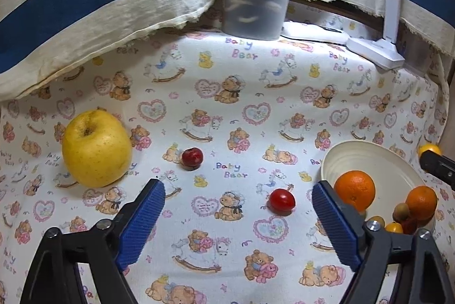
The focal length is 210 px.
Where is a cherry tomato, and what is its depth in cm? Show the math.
Pixel: (282, 201)
Opposite edges: (281, 211), (283, 188)
Size in the image = sqrt((283 - 281)^2 + (211 - 188)^2) = 23 px
Real size ≈ 2.4 cm
Distance = focal length * real size / size in the image = 210 * 2.4 / 23 = 21.9 cm
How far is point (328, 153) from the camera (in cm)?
25.4
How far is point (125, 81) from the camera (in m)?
0.213
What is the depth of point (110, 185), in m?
0.201
